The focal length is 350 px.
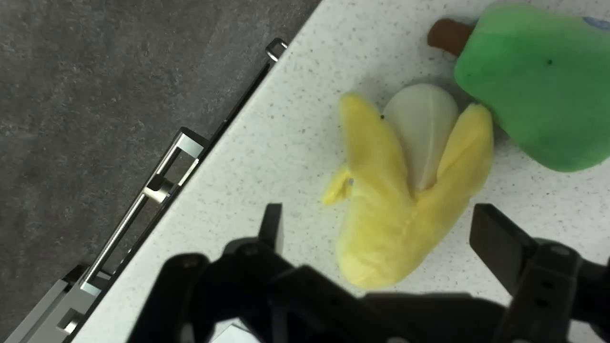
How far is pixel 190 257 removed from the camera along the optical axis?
0.358 ft

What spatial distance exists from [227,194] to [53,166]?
4.620 feet

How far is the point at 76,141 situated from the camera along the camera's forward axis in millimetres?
1266

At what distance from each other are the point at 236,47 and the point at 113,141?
585mm

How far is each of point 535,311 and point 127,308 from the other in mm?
320

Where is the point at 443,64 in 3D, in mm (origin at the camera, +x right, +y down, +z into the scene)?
(74, -58, 189)

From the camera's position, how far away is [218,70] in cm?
110.9

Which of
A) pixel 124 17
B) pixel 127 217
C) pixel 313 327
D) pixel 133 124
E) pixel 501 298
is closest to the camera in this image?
pixel 313 327

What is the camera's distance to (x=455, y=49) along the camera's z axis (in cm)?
17.1

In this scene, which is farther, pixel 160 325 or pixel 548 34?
pixel 548 34

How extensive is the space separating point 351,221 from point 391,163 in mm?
39

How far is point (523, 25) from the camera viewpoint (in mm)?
149

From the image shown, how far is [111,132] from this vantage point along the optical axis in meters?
1.243

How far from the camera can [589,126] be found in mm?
143

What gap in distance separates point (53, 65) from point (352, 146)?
132.6cm

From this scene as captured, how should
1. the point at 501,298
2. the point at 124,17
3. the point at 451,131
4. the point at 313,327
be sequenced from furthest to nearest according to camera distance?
the point at 124,17 > the point at 501,298 > the point at 451,131 > the point at 313,327

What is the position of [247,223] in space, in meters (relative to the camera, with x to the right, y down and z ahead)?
(-0.043, 0.037, 0.251)

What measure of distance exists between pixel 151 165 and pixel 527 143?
132.6 centimetres

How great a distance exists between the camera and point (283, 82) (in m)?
0.199

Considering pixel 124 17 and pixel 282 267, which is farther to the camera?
pixel 124 17

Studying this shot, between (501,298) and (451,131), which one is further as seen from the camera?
(501,298)

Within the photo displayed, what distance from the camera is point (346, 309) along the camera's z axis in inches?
3.23

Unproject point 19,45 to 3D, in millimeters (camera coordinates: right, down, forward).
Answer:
(-905, -399, 1105)
